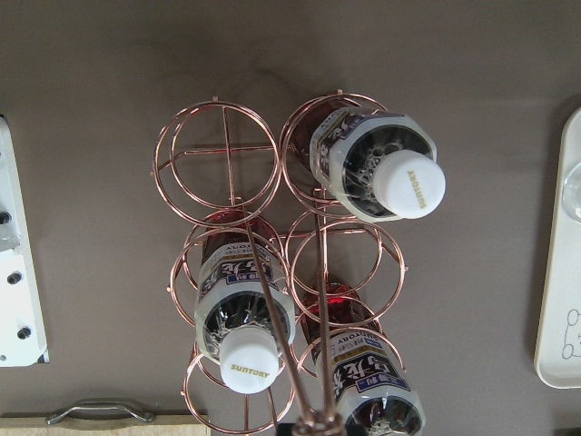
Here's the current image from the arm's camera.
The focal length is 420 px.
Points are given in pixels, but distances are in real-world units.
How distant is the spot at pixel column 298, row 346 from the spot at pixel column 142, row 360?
6.6 in.
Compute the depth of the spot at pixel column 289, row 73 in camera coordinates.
15.1 in.
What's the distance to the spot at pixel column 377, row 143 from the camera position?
8.7 in.
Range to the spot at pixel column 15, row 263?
16.0 in.
